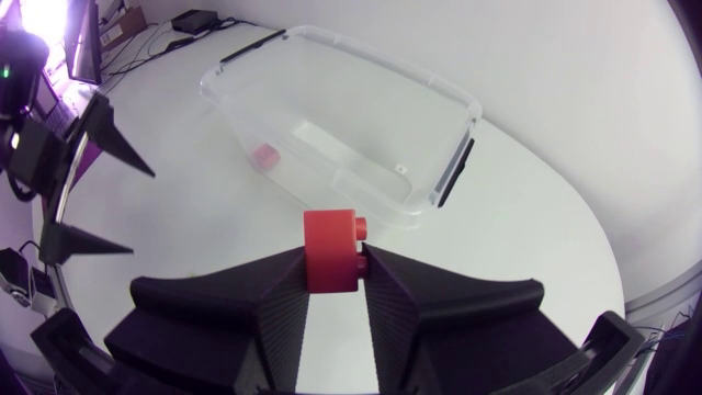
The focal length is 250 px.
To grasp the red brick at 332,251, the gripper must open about 2.1 cm.
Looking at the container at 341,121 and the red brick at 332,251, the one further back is the container.
